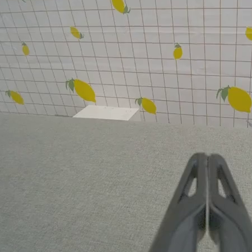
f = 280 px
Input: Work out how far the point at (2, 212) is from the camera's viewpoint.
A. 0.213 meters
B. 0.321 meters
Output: B
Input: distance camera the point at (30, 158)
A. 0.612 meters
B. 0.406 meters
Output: B
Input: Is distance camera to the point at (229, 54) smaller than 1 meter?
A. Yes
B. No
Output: A
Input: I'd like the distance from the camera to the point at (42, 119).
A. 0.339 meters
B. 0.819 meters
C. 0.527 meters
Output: C
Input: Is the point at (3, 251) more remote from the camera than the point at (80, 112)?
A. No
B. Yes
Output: A
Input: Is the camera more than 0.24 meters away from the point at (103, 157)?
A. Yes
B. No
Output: A
